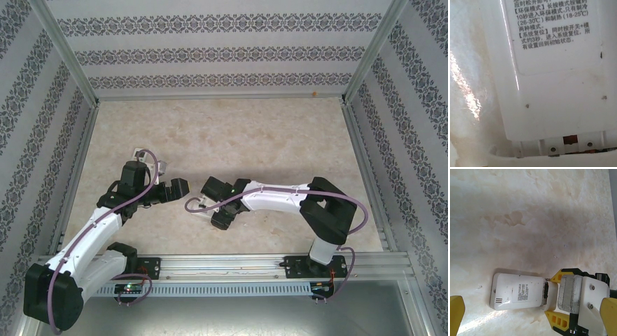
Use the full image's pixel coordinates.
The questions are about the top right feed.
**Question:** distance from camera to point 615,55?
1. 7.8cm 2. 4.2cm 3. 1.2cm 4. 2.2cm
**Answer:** 1

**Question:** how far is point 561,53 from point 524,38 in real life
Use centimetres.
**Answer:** 1.4cm

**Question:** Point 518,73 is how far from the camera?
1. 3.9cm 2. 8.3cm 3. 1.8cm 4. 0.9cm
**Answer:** 2

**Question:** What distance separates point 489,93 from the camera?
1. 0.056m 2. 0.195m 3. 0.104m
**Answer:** 3

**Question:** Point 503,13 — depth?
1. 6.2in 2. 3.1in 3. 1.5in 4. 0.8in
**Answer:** 2

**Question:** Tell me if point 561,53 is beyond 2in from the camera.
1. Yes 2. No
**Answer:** 1

